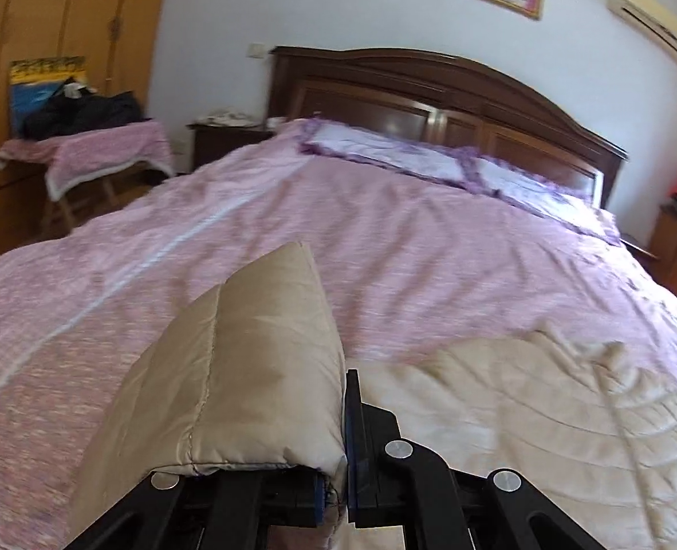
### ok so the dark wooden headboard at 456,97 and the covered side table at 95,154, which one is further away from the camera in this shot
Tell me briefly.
The dark wooden headboard is farther.

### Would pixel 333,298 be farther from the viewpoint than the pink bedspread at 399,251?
No.

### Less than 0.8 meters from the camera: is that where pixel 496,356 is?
Yes.

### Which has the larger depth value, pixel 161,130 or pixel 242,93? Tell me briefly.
Pixel 242,93 is more distant.

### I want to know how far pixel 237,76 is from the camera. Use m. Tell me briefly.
Around 1.70 meters.

